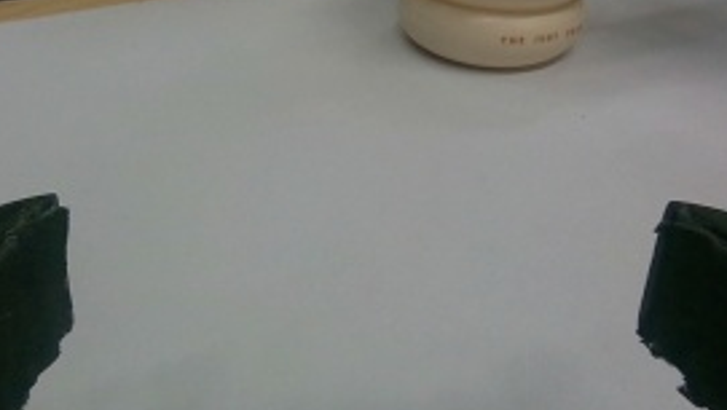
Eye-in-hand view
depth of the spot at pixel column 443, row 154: 26.4cm
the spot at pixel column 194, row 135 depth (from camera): 26.5cm
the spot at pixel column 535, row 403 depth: 17.3cm
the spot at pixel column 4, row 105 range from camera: 27.5cm
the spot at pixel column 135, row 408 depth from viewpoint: 16.1cm
